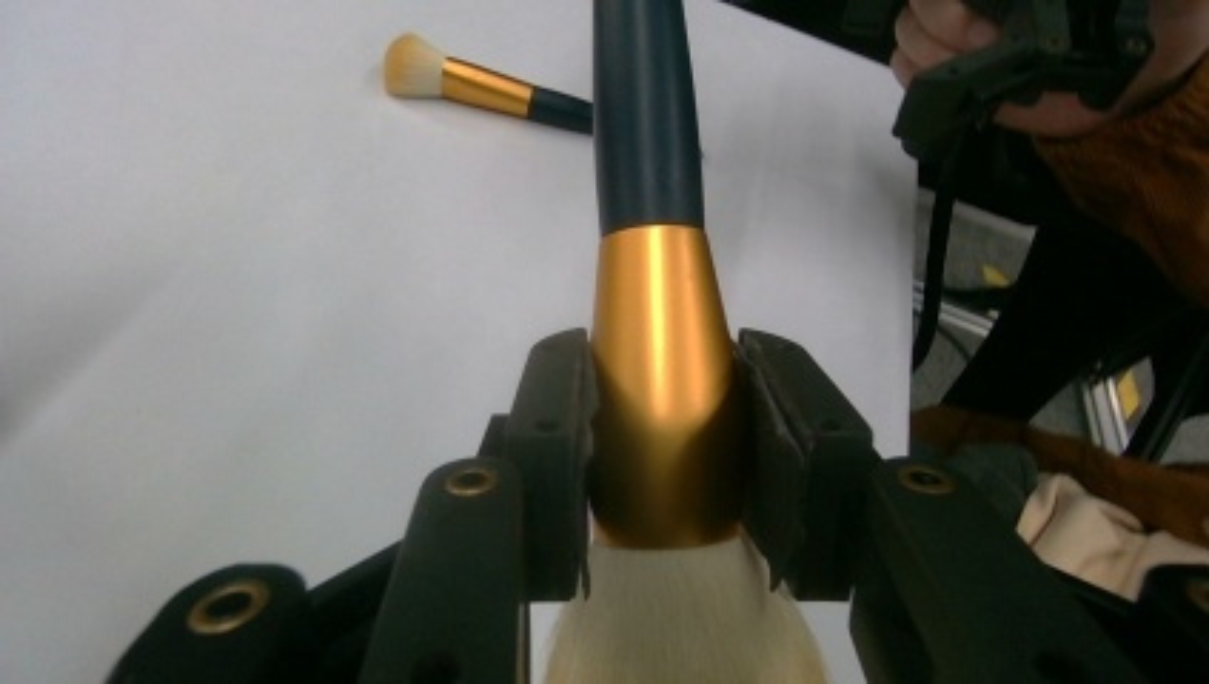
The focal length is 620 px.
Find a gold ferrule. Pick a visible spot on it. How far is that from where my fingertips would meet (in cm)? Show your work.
Where the fingertips would meet: at (658, 383), depth ≈ 11.4 cm
Gold ferrule: at (665, 480), depth ≈ 7.8 cm
Forward = object depth - fingertip depth = 7.8 - 11.4 = -3.6 cm
Right of the fingertips ≈ -0.2 cm
Down from the fingertips ≈ 1.0 cm
Total distance = sqrt(forward^2 + right^2 + down^2) = sqrt((-3.6)^2 + (-0.2)^2 + 1.0^2) = 3.7 cm
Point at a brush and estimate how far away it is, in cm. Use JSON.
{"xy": [420, 72], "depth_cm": 30.9}
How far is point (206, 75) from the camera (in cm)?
29.9
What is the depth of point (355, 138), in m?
0.297
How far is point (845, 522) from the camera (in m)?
0.065
